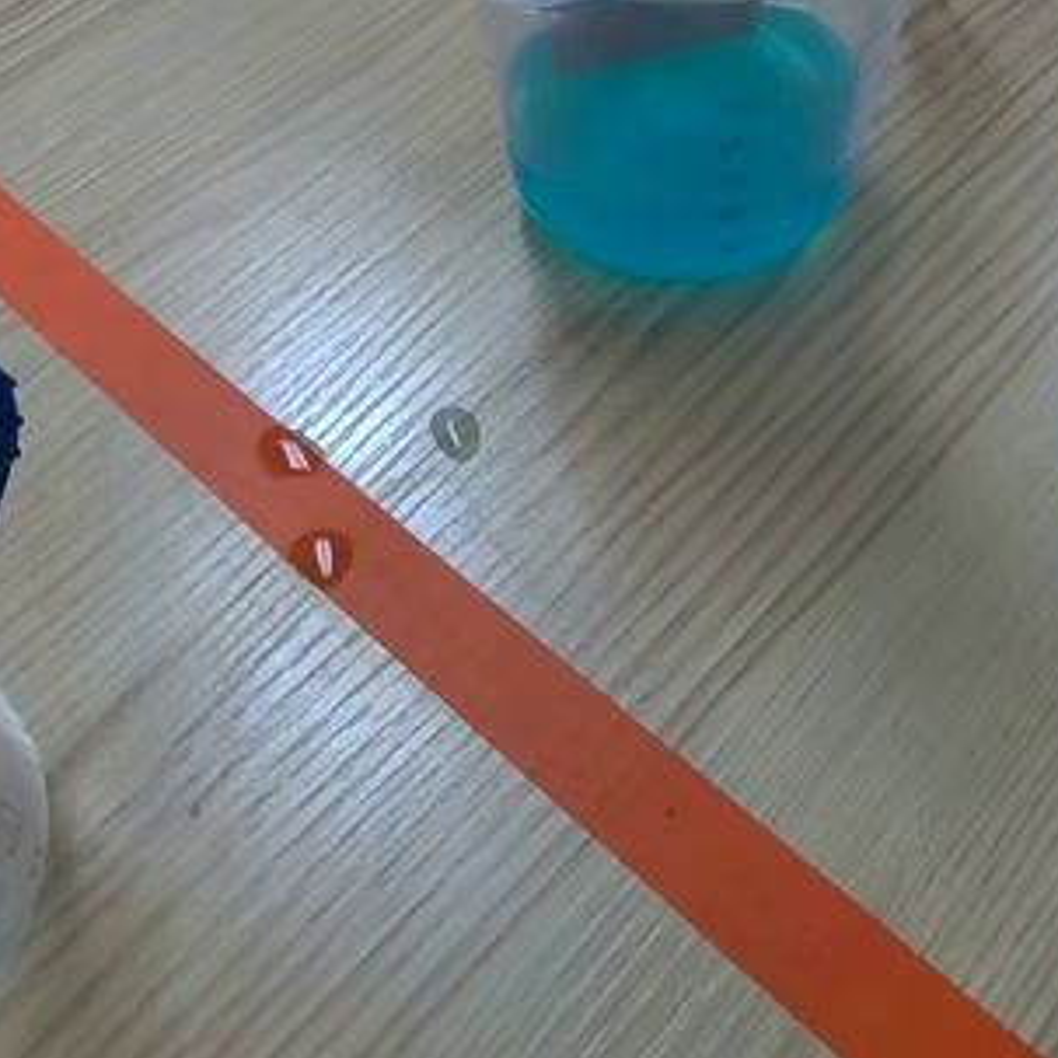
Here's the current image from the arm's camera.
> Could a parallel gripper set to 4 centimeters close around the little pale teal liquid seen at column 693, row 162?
no
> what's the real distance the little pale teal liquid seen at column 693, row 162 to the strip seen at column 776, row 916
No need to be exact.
13 centimeters
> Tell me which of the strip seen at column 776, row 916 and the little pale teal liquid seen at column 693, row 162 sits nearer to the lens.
the strip
